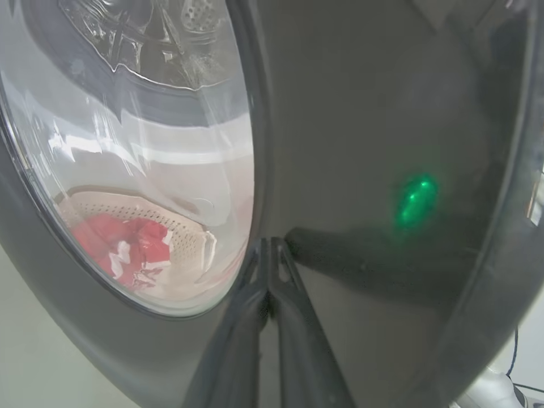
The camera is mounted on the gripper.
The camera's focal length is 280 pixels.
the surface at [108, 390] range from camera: 507mm
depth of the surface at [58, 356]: 495mm
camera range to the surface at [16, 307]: 495mm
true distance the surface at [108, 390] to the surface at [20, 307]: 229mm
